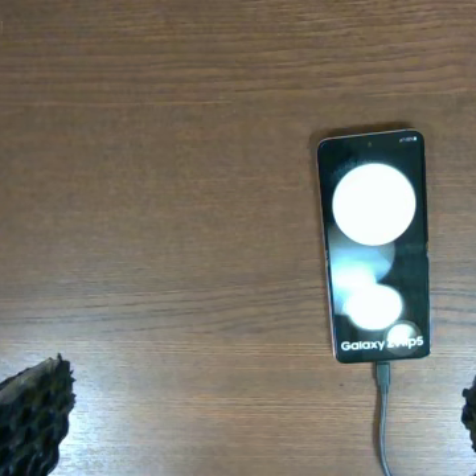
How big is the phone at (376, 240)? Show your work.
Real size ≈ 16.4 cm
Edge pixels: (369, 133), (385, 360)
Apparent size = √((385 − 369)² + (360 − 133)²) = 228 px
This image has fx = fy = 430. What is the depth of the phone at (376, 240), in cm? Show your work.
Distance = focal length × real size ÷ apparent size = 430 × 16.4 ÷ 228 = 30.9 cm
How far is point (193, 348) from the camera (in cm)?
33.4
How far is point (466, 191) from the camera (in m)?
0.295
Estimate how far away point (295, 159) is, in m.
0.299
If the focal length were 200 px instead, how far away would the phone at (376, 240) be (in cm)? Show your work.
Distance = focal length × real size ÷ apparent size = 200 × 16.4 ÷ 228 = 14.4 cm
